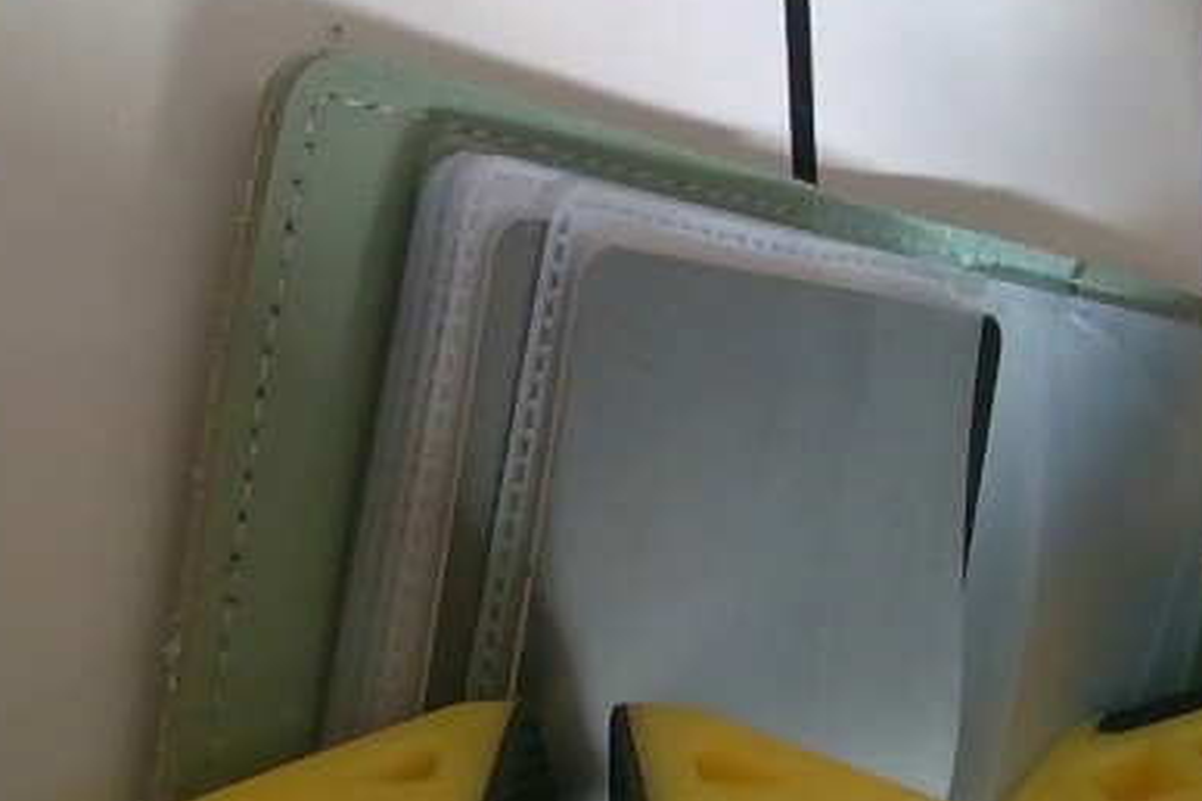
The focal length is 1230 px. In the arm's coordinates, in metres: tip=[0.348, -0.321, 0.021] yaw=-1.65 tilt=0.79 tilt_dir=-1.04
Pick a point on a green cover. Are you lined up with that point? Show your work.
Green cover: pixel (355, 131)
Where the gripper would land if lowered vertically: (565, 758)
Offset right in the image ≈ -0.014 m
Offset up in the image ≈ 0.047 m
Image right, in the arm's axes = (cos(yaw), sin(yaw)) = (cos(-1.65), sin(-1.65)) = (-0.079, -0.997)
Image up, in the arm's axes = (-sin(yaw), cos(yaw)) = (0.997, -0.079)
Move = offset right * image right + offset up * image up = -0.014 * (-0.079, -0.997) + 0.047 * (0.997, -0.079) = (0.048, 0.010) m
Goal = tip + move = (0.348, -0.321) + (0.048, 0.010) = (0.396, -0.311) m
Distance to move = sqrt(0.048^2 + 0.010^2) = 0.049 m
Lined up (within 0.02 m)? 0.049 >= 0.02, so no
